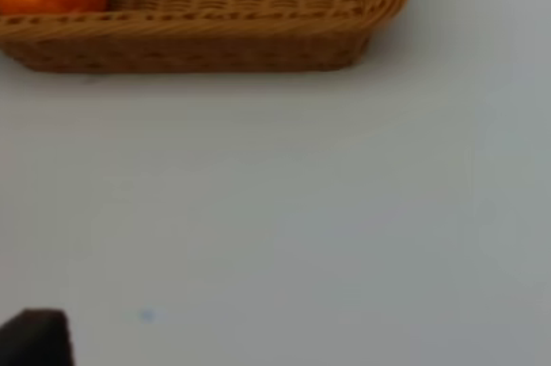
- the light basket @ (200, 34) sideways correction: 9.9 cm left.
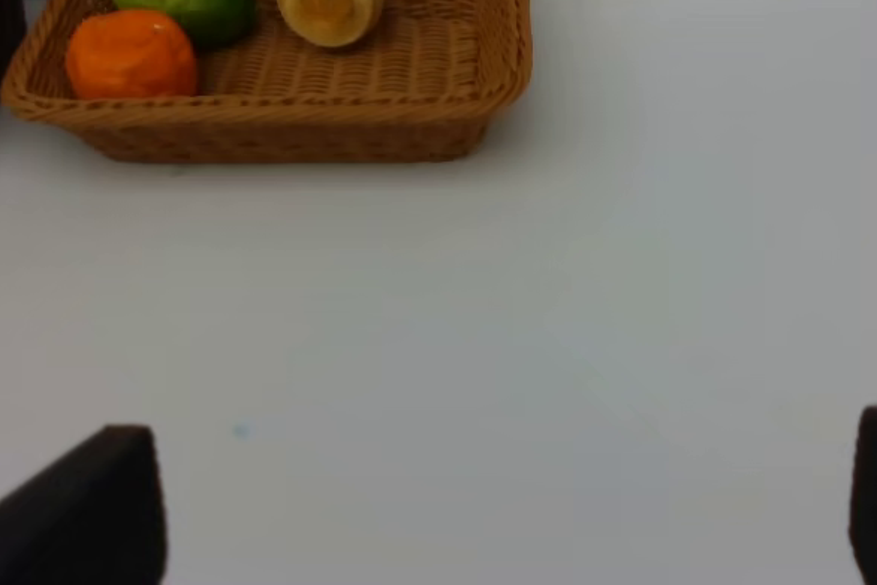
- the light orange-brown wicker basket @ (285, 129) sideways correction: 11.1 cm left.
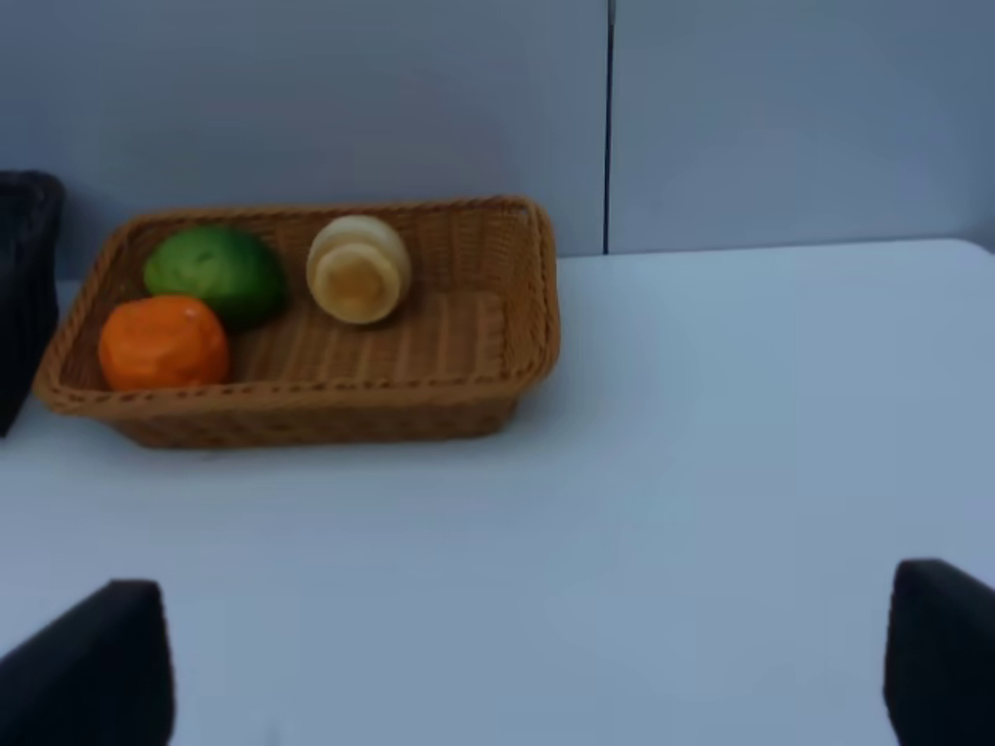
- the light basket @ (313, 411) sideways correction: 10.4 cm left.
